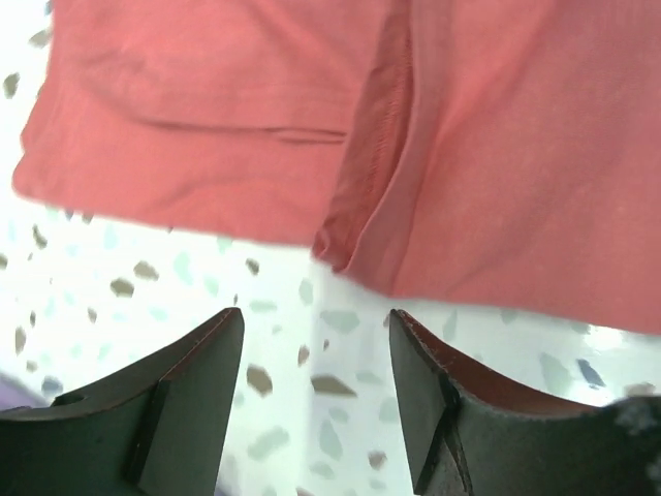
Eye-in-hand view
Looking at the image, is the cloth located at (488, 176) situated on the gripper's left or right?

Right.

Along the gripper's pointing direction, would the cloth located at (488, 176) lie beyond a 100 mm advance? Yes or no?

No.

